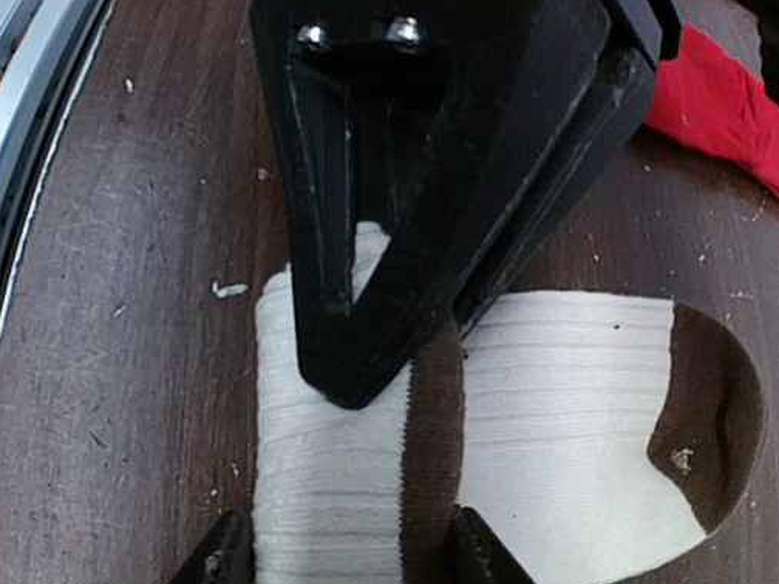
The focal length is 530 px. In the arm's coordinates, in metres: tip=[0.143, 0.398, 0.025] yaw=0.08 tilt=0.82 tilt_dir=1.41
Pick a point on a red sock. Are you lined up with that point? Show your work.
Red sock: at (711, 104)
Going straight down, the gripper lands at: (348, 536)
Gap right in the image ≈ 0.169 m
Gap up in the image ≈ 0.144 m
Image right, in the arm's axes = (cos(yaw), sin(yaw)) = (cos(0.08), sin(0.08)) = (0.997, 0.080)
Image up, in the arm's axes = (-sin(yaw), cos(yaw)) = (-0.080, 0.997)
Move = gap right × image right + gap up × image up = 0.169 × (0.997, 0.080) + 0.144 × (-0.080, 0.997) = (0.157, 0.157) m
New position = tip + move = (0.143, 0.398) + (0.157, 0.157) = (0.300, 0.555) m
Distance to move = √(0.157² + 0.157²) = 0.222 m
Lined up (within 0.02 m)? 0.222 ≥ 0.02, so no
